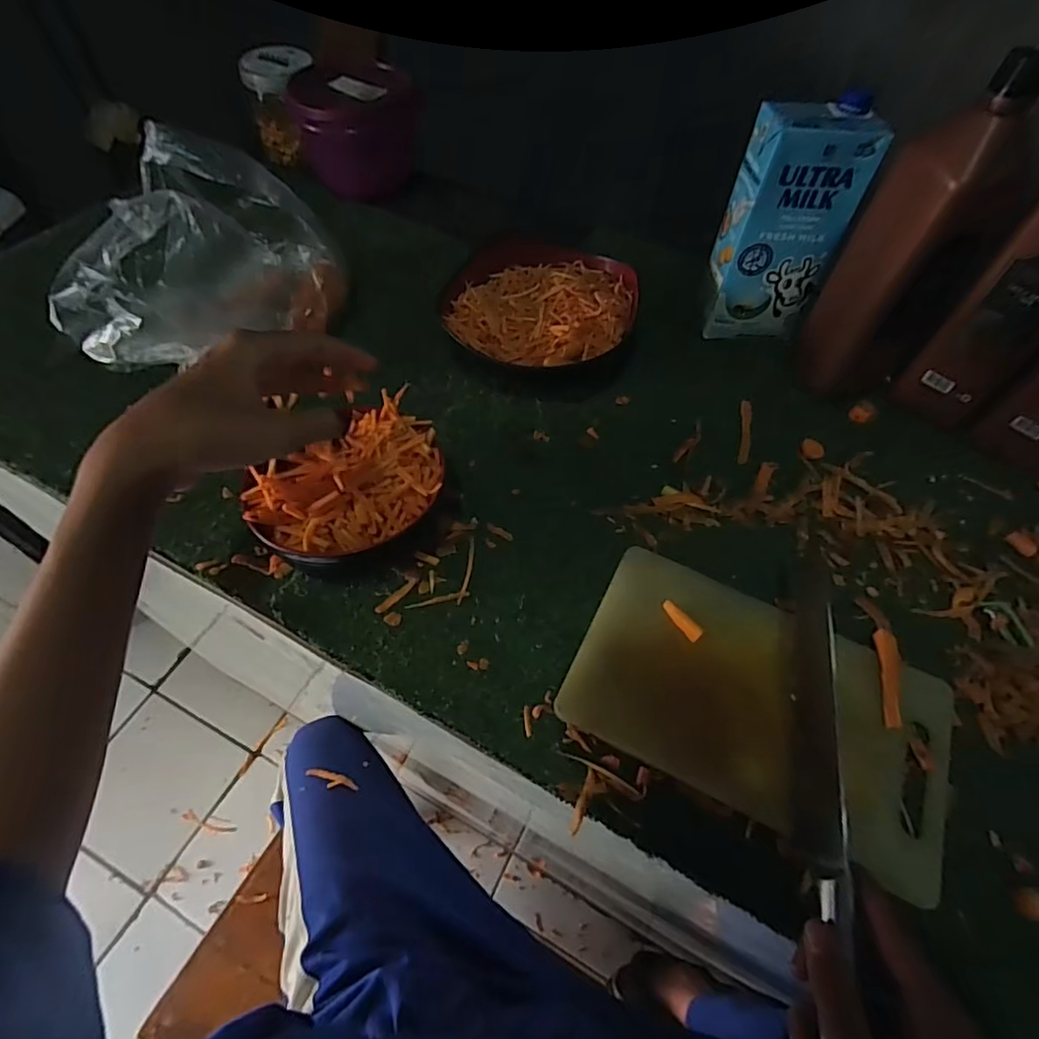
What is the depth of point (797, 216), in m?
0.512
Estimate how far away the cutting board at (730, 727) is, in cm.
38.8
